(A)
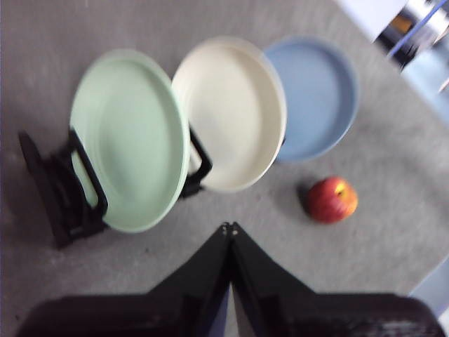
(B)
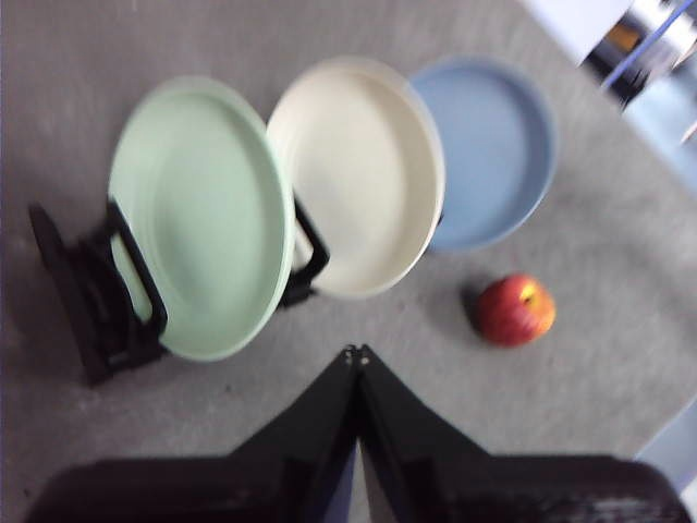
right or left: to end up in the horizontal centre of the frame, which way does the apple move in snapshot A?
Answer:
left
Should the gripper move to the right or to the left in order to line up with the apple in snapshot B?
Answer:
right
